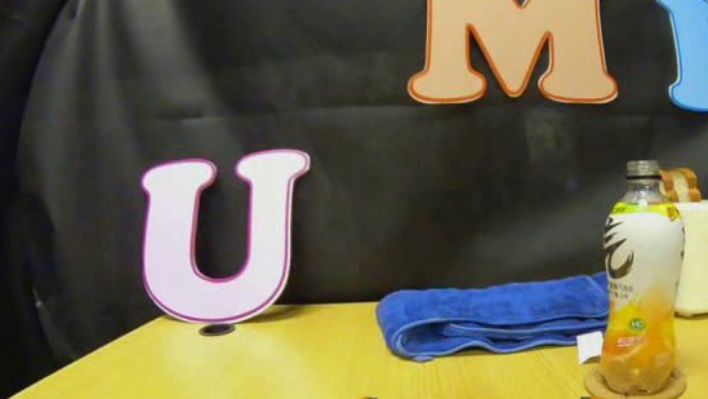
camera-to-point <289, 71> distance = 0.626 m.
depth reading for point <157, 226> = 0.619 m.
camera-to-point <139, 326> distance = 0.591 m.
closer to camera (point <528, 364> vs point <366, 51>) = Point <528, 364>.
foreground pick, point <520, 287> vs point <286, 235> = Point <520, 287>.
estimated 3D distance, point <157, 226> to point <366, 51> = 0.448 m.
